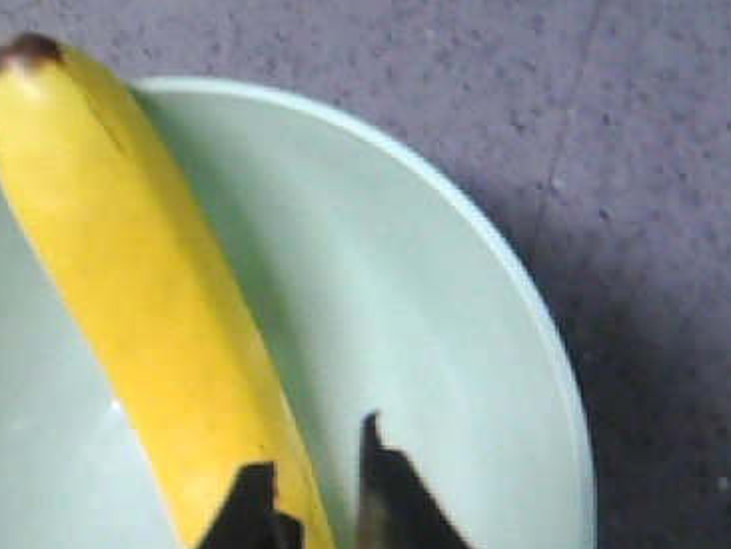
real distance the spot at pixel <596, 184> to the spot at pixel <660, 162>:
21 mm.
Euclidean distance the spot at pixel <10, 124> to the spot at pixel <524, 438>:
133 mm.
point-to-point distance the spot at pixel <0, 118>–the spot at pixel <494, 160>:
166 mm.
the spot at pixel <524, 438> distance from viewpoint:
226 mm.
farther target (the spot at pixel <10, 124>, the spot at pixel <596, 184>):
The spot at pixel <596, 184>.
distance camera to the spot at pixel <0, 118>:
209 mm.
distance from camera to the spot at pixel <660, 162>:
317 mm.
